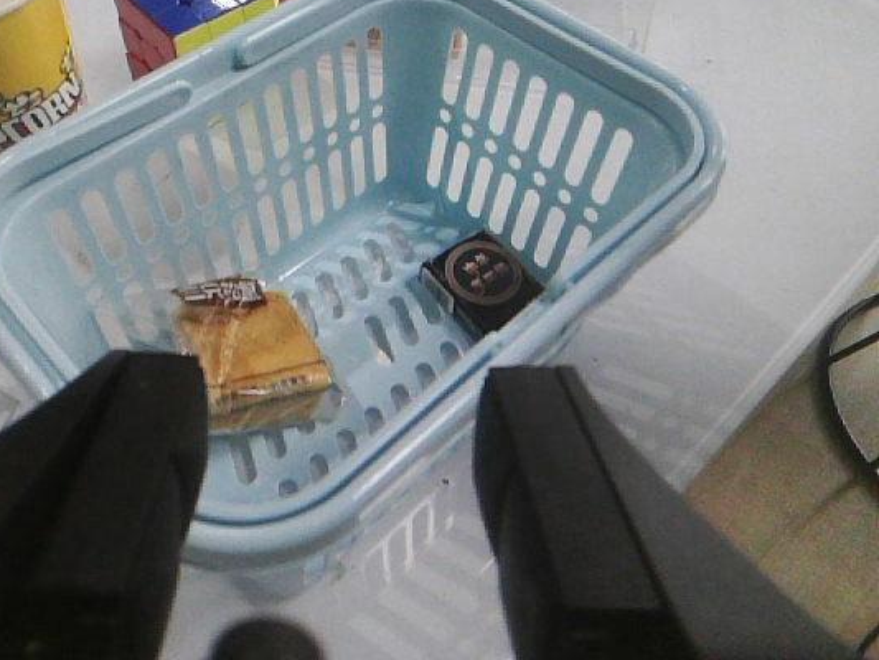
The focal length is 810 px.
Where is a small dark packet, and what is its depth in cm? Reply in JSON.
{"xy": [480, 284], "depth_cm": 50.3}
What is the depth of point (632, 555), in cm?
7.7
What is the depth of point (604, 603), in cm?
7.1
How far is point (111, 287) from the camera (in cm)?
44.2
